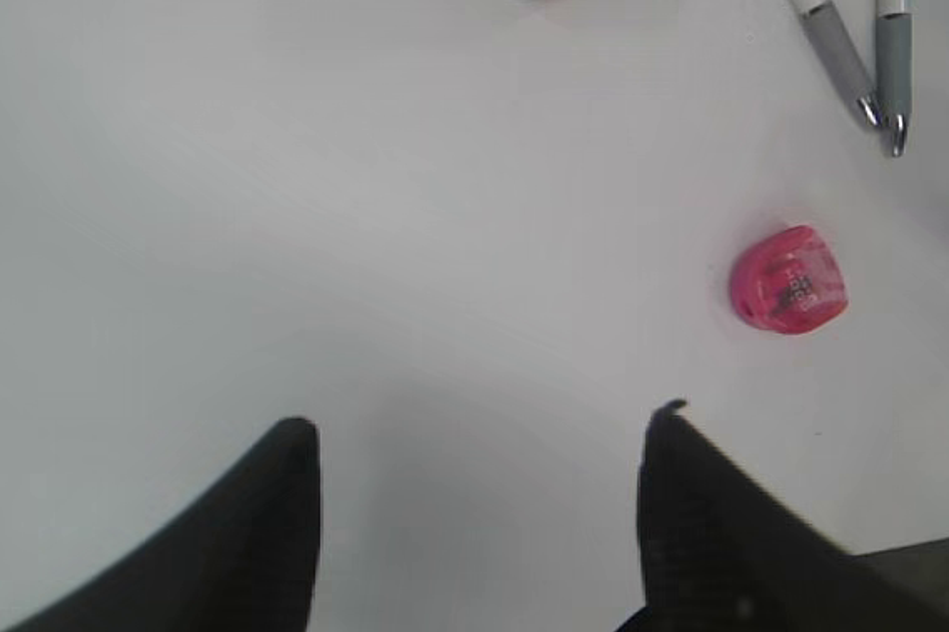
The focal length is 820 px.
### need width of the pink pencil sharpener
Use centimeters. No need to be exact.
~4 centimetres

